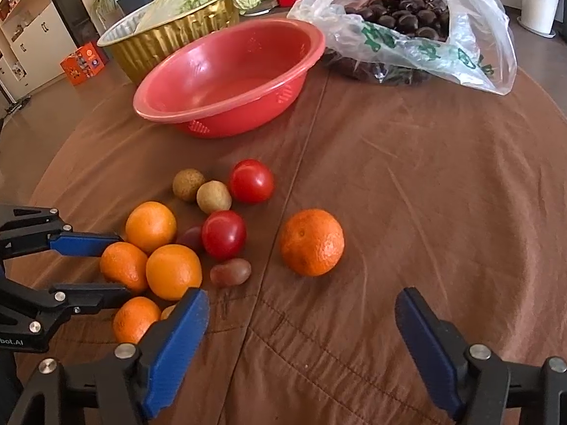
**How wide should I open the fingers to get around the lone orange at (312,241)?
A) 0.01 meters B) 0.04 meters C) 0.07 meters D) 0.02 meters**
B

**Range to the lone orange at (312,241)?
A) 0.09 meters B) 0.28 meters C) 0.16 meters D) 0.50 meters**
C

